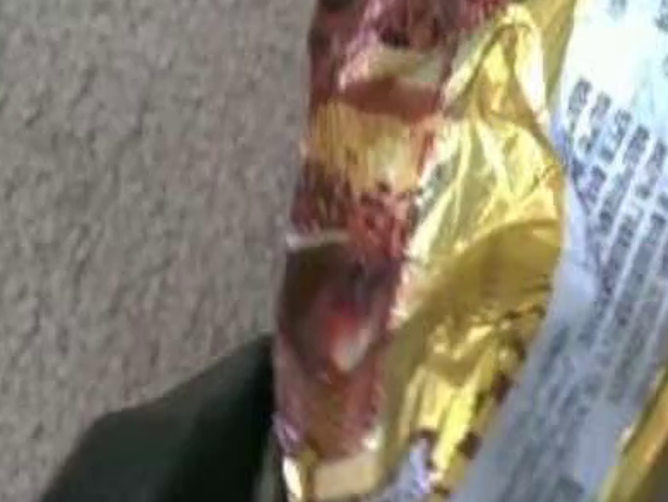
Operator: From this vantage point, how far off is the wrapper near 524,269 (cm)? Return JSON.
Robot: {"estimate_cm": 9.9}
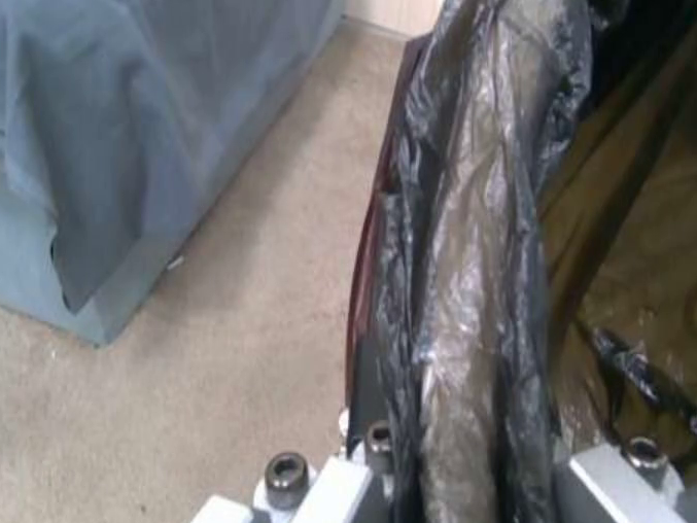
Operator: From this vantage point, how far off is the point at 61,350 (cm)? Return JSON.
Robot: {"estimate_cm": 53.6}
